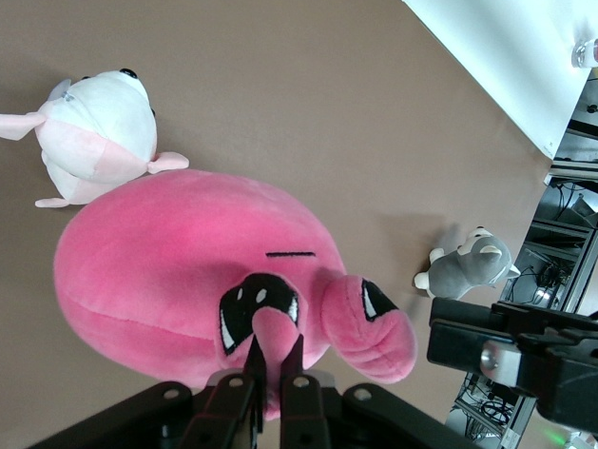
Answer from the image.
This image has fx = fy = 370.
Q1. Does this frame include the pink toy?
A1. yes

Q2. Could you estimate how far point x=87, y=110 is from the camera?
A2. around 0.318 m

